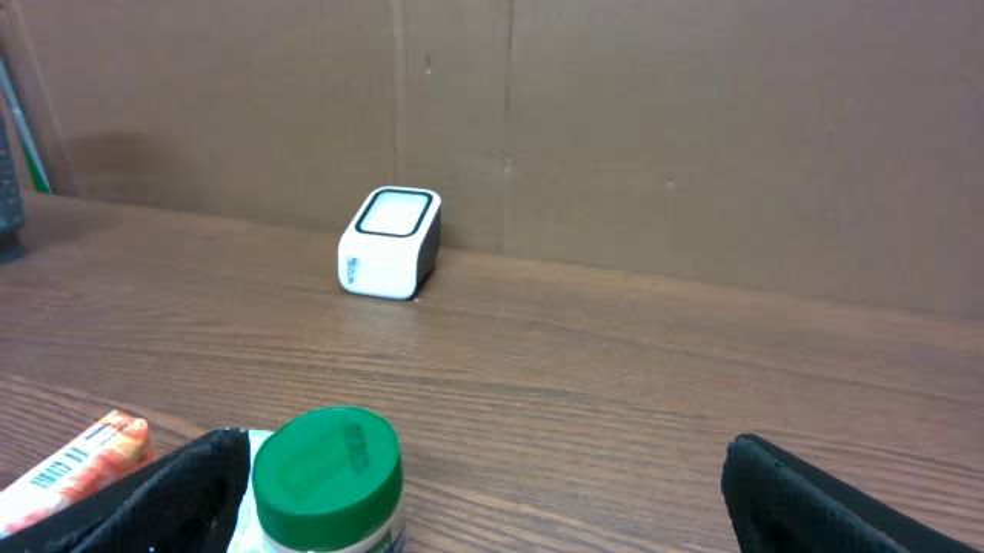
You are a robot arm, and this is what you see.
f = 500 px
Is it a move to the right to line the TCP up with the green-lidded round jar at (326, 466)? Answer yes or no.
no

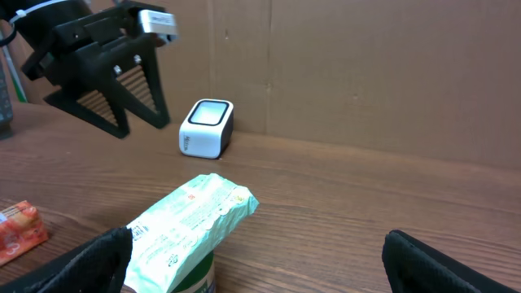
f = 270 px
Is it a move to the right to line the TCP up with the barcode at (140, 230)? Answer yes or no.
no

